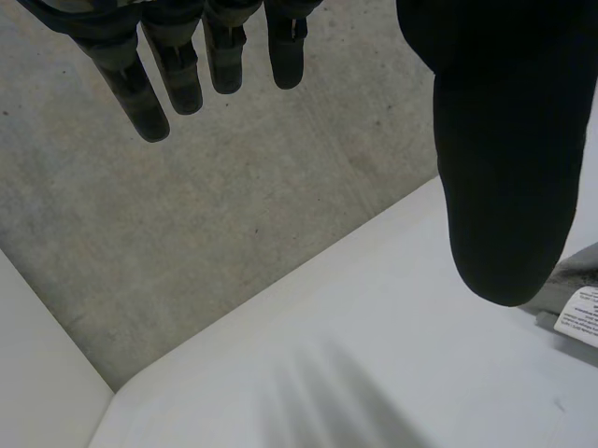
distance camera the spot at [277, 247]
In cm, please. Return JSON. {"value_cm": 68.3}
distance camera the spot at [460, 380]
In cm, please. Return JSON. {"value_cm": 24.4}
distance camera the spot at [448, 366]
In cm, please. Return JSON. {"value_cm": 26.0}
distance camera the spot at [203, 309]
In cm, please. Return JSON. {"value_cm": 66.1}
